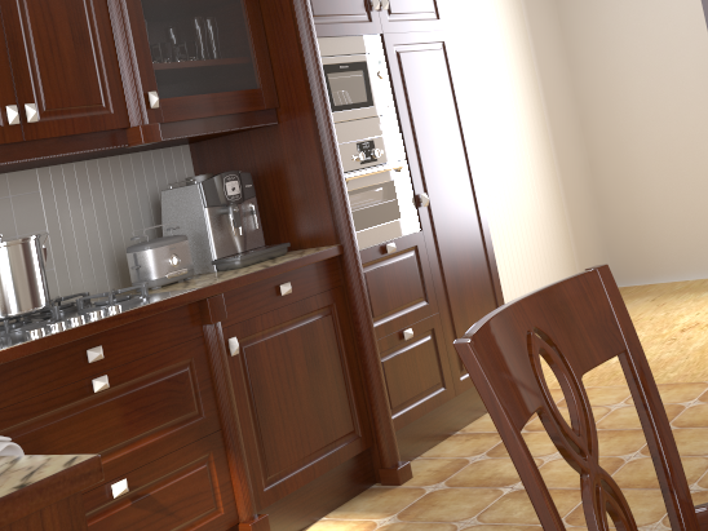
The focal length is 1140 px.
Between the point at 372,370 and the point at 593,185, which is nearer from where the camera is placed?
the point at 372,370

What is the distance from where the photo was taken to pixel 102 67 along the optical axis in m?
3.30

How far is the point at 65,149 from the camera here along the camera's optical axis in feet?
10.5

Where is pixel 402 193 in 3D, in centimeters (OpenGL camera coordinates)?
(18, 27, -428)

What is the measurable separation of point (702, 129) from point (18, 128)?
4574mm

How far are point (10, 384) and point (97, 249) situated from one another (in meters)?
1.05

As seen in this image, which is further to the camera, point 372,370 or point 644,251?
point 644,251

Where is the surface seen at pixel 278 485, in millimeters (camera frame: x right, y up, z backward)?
(-226, -649, -3571)

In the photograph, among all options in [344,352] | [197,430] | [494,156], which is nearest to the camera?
[197,430]

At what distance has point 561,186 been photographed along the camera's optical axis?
6.65 metres

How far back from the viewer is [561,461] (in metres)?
3.81

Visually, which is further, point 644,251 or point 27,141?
point 644,251

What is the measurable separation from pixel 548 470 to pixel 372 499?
57 centimetres

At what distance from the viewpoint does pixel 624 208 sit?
273 inches

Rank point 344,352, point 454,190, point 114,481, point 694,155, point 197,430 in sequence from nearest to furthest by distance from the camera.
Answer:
1. point 114,481
2. point 197,430
3. point 344,352
4. point 454,190
5. point 694,155

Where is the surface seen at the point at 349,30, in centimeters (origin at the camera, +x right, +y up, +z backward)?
(-2, 86, -411)

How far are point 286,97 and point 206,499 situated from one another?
4.47 feet

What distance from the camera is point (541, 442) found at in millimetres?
4069

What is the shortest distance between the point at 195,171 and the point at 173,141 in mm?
551

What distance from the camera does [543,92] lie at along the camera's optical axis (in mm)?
6613

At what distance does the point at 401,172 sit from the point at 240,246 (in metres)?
0.77

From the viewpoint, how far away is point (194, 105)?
11.8 ft

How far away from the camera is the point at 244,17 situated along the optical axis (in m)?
3.83
